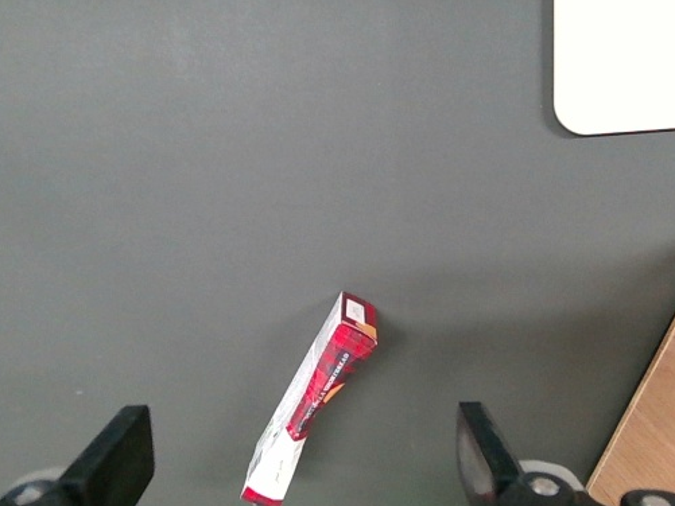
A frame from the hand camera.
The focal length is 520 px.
In the real scene, the spot at [200, 464] and the cookie box near [313, 397] are separated by 0.225 m, point to point.
The segment joining the spot at [282, 444] and the spot at [253, 408] has a length of 0.107 m.
Of the cookie box near [313, 397] and the spot at [253, 408], the one sitting further away is the spot at [253, 408].
The spot at [270, 393] is at a depth of 0.601 m.
